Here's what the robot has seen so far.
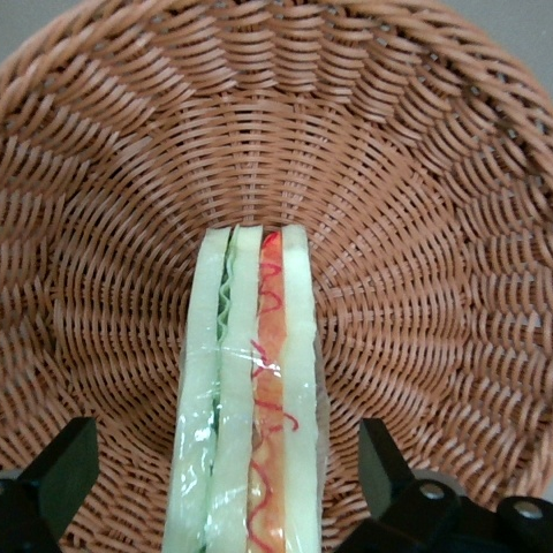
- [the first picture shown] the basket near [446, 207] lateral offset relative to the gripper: Right by 10 cm.
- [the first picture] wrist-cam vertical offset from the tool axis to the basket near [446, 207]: Up by 8 cm.
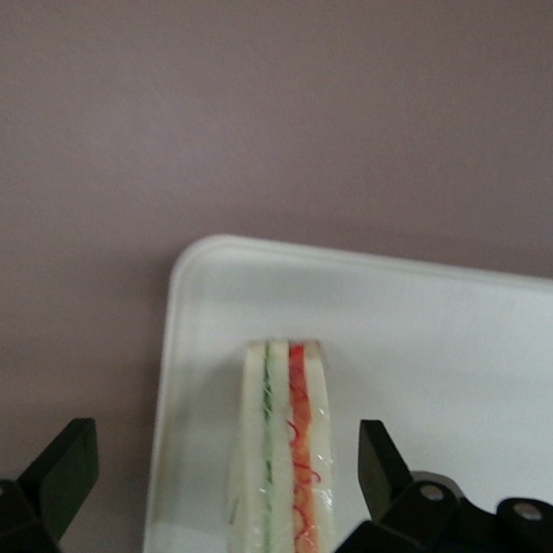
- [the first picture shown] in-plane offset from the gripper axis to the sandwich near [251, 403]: Right by 1 cm / up by 1 cm.
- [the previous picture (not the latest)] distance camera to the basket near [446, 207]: 22 cm.
